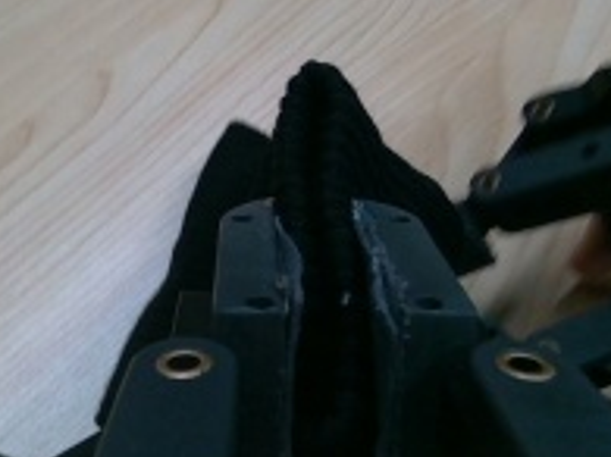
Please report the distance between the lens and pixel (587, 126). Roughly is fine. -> 179 millimetres
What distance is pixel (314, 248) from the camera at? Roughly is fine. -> 101 millimetres
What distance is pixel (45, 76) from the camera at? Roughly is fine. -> 229 millimetres
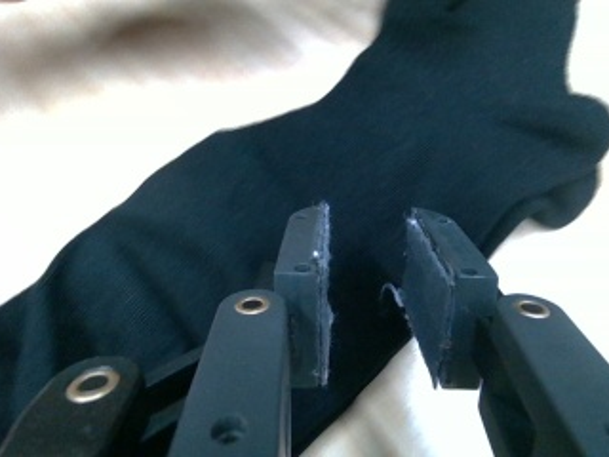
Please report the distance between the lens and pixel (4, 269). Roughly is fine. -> 129 millimetres
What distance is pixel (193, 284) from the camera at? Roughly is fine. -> 104 millimetres
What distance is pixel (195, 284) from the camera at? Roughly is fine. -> 104 millimetres
